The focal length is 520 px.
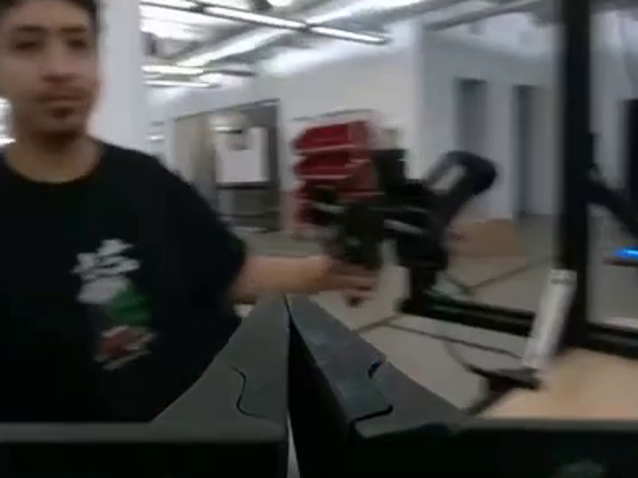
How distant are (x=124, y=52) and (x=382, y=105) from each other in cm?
333.5

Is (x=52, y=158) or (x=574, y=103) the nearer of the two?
(x=52, y=158)

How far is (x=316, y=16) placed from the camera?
522.2 centimetres

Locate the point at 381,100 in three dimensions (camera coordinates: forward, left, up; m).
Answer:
(5.505, -0.616, 1.424)

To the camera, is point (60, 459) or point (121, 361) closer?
point (60, 459)

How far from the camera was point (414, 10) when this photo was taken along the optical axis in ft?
17.40

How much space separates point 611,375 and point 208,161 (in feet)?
16.55

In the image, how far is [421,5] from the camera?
5.20 meters

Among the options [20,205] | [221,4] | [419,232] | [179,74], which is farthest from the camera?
[179,74]

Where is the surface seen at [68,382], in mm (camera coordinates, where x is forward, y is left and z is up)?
(607, 305, -176)

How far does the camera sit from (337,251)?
0.82 m

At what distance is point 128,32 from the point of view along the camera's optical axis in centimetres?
266.1

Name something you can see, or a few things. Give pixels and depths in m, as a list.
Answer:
- person [65, 253]: 0.618 m

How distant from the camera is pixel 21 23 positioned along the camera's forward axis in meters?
0.57

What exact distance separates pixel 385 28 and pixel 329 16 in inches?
23.44

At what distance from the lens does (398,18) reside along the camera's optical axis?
5.42 m

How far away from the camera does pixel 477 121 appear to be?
219.91 inches

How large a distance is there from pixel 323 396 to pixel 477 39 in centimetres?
600.7
